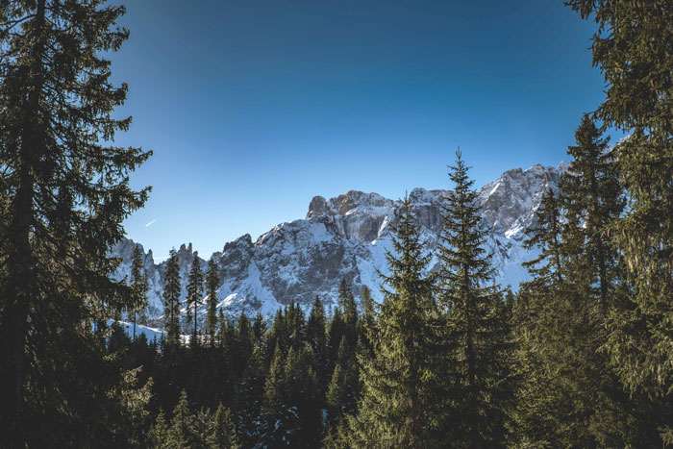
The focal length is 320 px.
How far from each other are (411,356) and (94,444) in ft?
28.4

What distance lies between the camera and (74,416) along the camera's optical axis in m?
5.35

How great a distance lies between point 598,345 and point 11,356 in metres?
17.0

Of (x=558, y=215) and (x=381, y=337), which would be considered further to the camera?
(x=558, y=215)

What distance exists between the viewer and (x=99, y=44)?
256 inches

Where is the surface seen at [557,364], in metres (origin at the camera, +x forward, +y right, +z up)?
(14.09, 9.82, -6.25)

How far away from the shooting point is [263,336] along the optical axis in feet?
195

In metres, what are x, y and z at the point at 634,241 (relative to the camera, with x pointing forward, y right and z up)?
(5.10, 4.79, -0.28)

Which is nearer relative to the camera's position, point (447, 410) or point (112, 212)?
point (112, 212)

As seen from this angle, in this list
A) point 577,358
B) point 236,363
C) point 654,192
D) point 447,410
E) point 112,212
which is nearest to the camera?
point 654,192

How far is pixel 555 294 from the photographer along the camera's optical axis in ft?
51.6

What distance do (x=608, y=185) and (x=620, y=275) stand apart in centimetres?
364

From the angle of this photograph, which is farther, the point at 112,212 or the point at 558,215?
the point at 558,215

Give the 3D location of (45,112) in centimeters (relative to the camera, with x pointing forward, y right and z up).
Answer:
(576, -529, 205)

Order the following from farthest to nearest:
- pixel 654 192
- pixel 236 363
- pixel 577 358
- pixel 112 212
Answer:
pixel 236 363, pixel 577 358, pixel 112 212, pixel 654 192

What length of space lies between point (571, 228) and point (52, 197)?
705 inches

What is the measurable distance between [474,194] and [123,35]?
10786 millimetres

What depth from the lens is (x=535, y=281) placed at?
58.6 ft

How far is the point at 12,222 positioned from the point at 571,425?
1925 centimetres

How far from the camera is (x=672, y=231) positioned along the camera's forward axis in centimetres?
491

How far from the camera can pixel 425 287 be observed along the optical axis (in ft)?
36.8

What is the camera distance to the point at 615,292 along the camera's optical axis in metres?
12.6

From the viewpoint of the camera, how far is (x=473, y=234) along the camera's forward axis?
453 inches
